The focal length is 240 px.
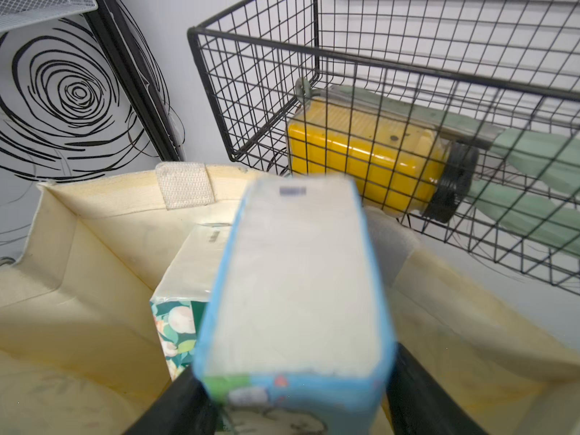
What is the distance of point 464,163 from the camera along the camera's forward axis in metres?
0.117

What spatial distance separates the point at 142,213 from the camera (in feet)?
0.677

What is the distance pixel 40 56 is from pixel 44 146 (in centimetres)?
13.2

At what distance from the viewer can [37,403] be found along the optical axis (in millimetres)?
170

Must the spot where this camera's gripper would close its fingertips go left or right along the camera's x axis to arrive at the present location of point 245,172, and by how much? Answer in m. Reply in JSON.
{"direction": "left", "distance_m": 0.039}

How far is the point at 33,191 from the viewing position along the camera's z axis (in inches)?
17.87

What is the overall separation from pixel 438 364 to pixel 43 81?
2.068 feet

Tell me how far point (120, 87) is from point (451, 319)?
644 mm

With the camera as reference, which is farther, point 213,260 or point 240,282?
point 213,260

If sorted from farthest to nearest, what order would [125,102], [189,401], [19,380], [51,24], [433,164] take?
1. [125,102]
2. [51,24]
3. [19,380]
4. [433,164]
5. [189,401]

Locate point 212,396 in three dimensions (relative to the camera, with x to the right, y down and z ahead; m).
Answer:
(-0.020, 0.045, 0.066)

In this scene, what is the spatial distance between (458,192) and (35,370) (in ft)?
0.971

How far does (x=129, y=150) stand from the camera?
0.561 m

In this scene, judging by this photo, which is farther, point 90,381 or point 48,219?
point 90,381

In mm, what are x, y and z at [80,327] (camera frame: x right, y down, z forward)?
(-162, 79, 197)

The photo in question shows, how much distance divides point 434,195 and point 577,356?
0.076 m

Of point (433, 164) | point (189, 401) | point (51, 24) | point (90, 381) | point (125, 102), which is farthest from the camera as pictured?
point (125, 102)

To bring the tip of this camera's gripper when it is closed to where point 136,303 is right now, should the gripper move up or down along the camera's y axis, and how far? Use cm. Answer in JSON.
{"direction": "down", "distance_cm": 2.5}

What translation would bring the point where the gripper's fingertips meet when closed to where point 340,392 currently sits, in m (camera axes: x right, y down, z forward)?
(0.007, -0.008, -0.033)

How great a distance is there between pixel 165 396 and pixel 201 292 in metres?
0.088

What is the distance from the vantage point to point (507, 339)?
0.329 ft

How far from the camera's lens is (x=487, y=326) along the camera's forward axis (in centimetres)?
10.5

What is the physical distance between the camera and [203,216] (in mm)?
213

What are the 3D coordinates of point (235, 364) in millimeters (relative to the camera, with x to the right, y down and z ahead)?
(-14, 36, 66)

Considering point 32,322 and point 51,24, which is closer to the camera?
point 32,322

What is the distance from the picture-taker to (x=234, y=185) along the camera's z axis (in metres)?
0.198

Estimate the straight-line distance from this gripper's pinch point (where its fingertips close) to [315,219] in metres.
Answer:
0.050
